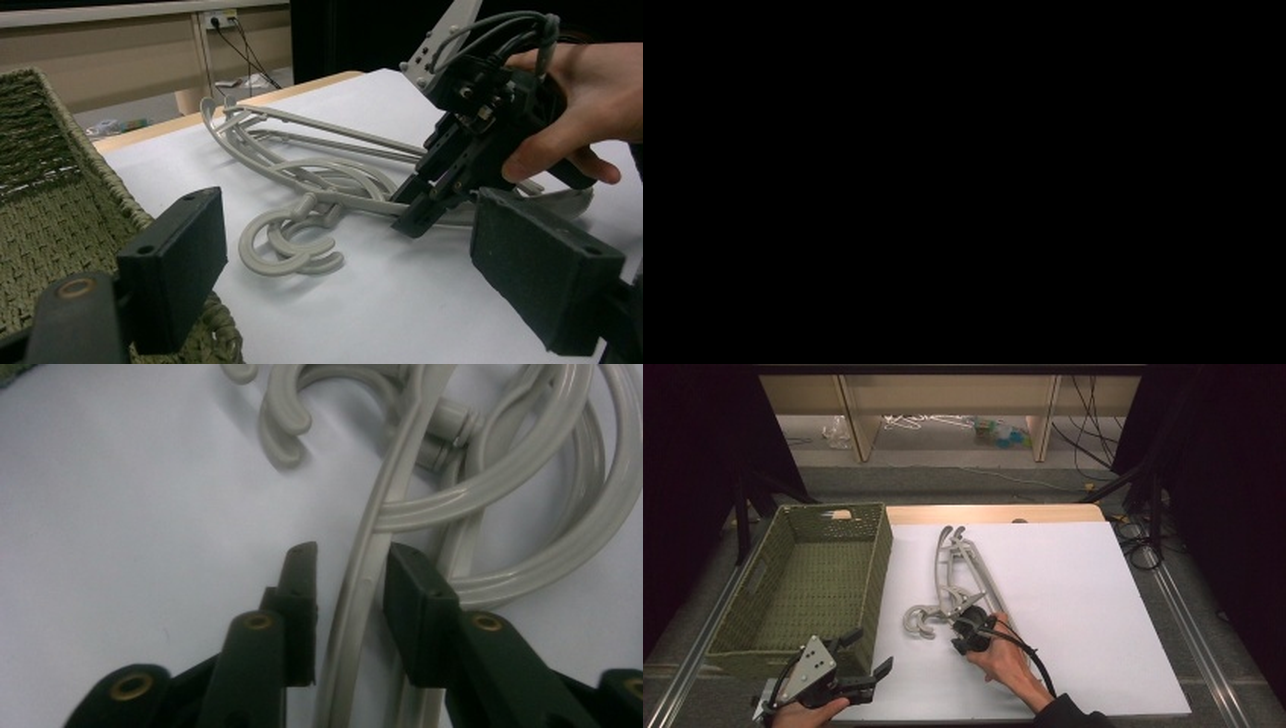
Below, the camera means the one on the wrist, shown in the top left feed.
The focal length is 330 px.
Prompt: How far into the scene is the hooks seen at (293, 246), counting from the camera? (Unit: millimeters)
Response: 255mm.

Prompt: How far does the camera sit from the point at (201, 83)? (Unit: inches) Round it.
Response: Close to 65in.

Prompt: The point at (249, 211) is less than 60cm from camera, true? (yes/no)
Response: yes

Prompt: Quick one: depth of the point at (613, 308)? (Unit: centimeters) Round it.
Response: Depth: 6cm.

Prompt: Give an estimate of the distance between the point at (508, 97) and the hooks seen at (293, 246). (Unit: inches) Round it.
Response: That's roughly 7in.

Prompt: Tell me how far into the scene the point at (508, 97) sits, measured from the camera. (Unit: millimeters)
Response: The depth is 199mm.

